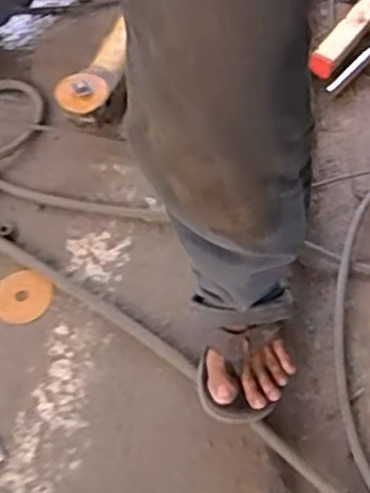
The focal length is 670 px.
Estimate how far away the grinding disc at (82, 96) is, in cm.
94.1
